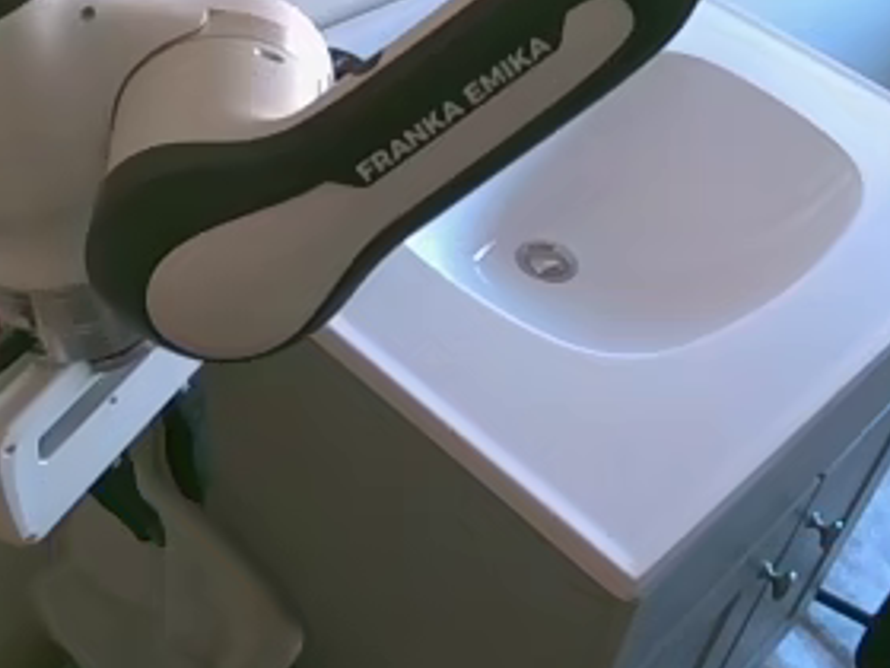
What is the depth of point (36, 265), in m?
0.552
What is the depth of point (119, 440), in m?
0.647
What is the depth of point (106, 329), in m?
0.582
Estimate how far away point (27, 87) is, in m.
0.497
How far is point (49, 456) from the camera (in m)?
0.603
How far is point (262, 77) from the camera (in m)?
0.504
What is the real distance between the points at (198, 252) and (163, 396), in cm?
23.8
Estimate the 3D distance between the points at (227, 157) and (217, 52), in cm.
7.7
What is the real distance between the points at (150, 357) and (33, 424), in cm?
8.0
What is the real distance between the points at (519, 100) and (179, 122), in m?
0.129
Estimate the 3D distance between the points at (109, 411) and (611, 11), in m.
0.337
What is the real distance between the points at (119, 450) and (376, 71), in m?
0.304
